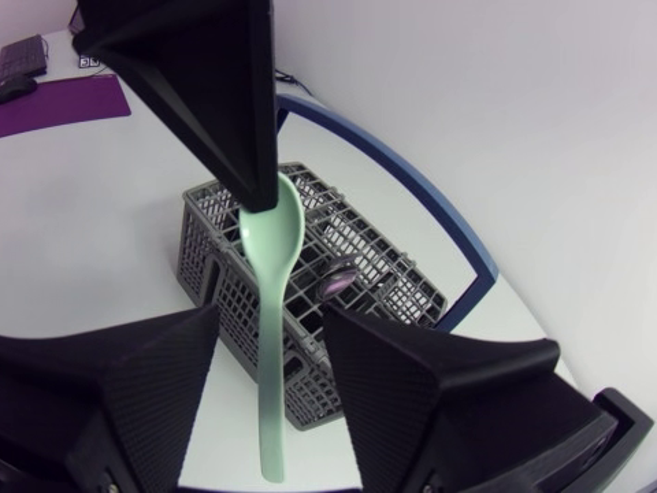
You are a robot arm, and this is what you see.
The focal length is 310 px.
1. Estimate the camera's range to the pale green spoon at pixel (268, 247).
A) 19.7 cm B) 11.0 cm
B)
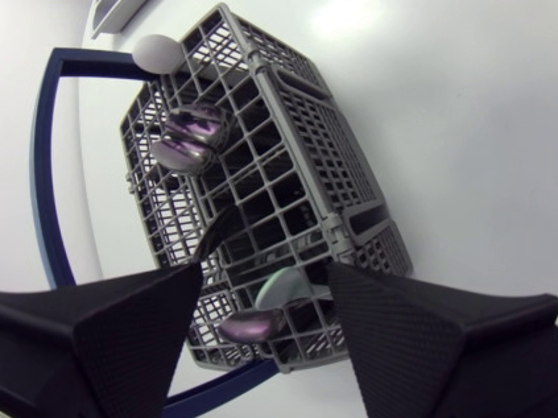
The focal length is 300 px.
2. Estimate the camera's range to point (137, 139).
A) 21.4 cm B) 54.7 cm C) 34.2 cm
A)
